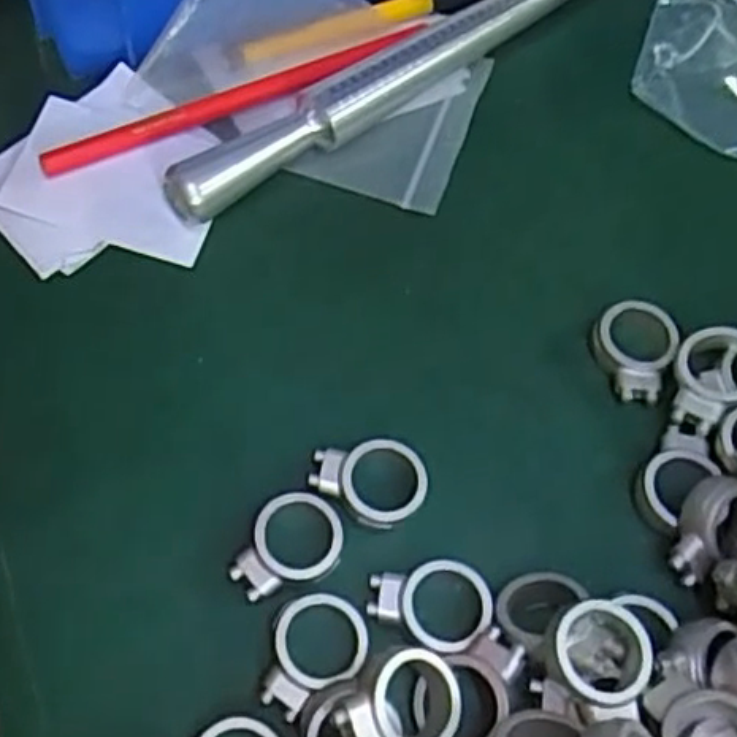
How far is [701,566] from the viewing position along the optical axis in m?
0.276

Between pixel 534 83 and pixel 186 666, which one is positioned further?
pixel 534 83

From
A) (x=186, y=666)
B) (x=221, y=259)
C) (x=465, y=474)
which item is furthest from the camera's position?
(x=221, y=259)

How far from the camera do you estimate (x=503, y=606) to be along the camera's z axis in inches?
10.47

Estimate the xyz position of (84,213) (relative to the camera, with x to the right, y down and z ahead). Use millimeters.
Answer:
(-100, -55, 322)

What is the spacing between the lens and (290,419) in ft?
0.980

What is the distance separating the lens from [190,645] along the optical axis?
261 millimetres

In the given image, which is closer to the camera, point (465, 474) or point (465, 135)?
point (465, 474)

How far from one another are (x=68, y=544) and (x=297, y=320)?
0.102m

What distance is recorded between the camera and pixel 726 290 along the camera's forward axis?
13.05 inches

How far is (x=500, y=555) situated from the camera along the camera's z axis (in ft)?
0.923

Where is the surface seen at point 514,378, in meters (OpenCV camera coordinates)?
(0.047, 0.003, 0.311)

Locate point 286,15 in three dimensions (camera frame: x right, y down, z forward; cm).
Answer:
(-3.2, -13.5, 35.1)

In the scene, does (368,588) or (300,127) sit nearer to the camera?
(368,588)

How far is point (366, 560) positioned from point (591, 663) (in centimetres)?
6.6

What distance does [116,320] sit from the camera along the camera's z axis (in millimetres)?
311

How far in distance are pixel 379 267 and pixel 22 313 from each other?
0.123 meters

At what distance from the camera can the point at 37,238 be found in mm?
317

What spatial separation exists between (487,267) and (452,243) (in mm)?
15

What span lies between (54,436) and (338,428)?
90mm

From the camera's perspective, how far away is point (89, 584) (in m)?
0.268

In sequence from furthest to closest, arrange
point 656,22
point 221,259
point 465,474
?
point 656,22
point 221,259
point 465,474
